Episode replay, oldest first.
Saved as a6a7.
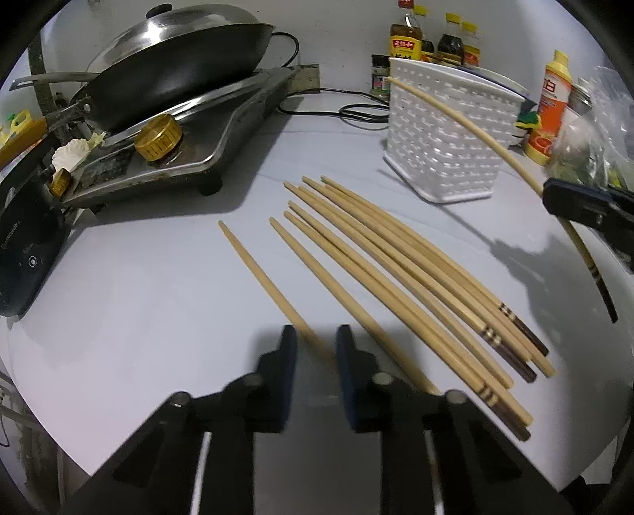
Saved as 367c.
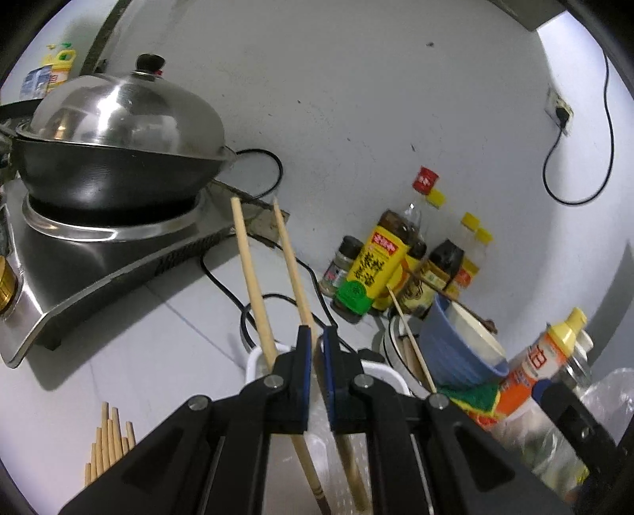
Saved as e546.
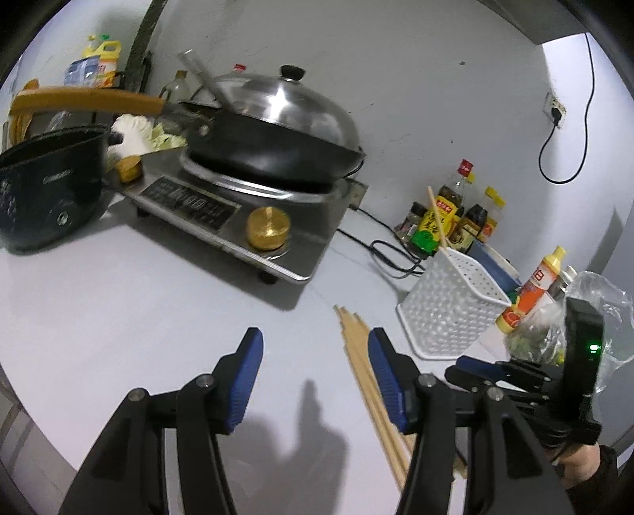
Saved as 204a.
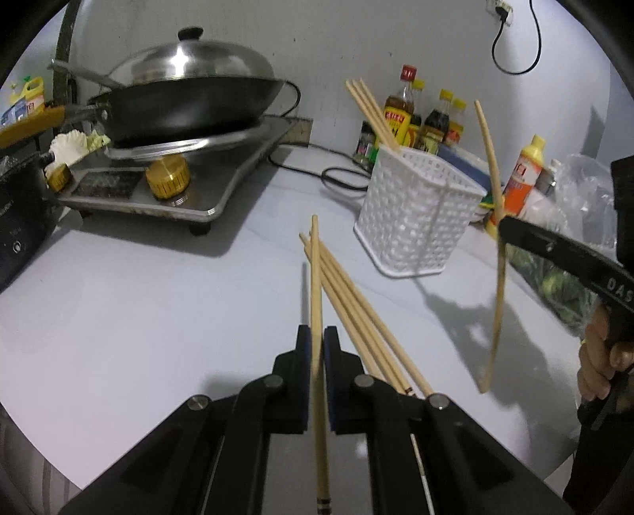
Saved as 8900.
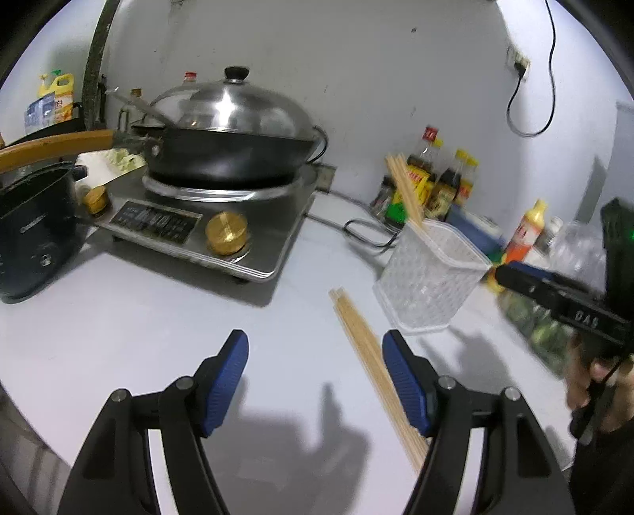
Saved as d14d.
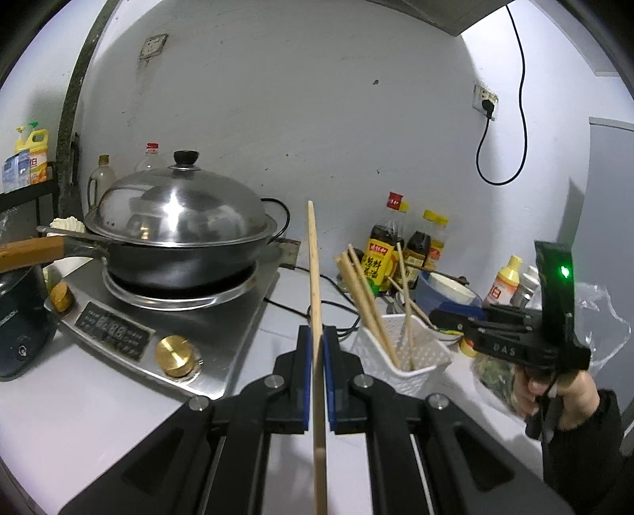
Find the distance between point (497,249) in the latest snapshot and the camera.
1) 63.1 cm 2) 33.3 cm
1
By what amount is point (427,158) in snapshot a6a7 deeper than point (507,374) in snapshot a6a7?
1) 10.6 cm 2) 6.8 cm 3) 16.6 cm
2
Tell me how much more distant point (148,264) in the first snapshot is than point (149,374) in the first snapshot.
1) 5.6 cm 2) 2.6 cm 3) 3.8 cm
1
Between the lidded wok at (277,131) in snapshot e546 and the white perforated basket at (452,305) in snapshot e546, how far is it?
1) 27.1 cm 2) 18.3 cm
1
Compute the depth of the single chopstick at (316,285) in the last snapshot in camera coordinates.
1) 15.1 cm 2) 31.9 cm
1
